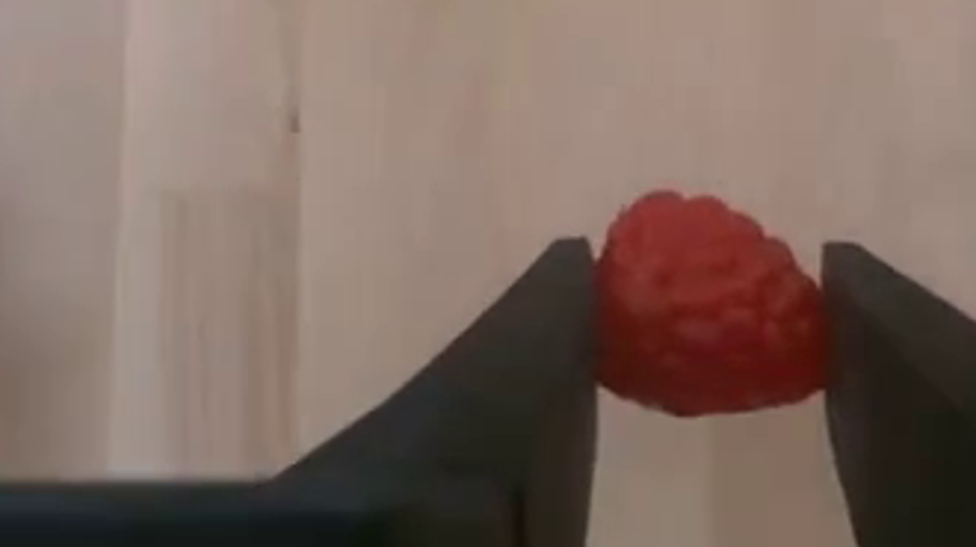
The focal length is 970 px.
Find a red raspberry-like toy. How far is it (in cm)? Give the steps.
Location: (708, 303)
Edges: (711, 196), (711, 415)
Apparent span = 415 − 196 = 219 px
Physical span ≈ 2.4 cm
Depth = focal length × physical span ÷ apparent span = 970 × 2.4 ÷ 219 = 10.6 cm
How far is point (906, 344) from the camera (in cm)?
8.1
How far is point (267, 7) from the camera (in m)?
0.247
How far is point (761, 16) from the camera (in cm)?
22.7
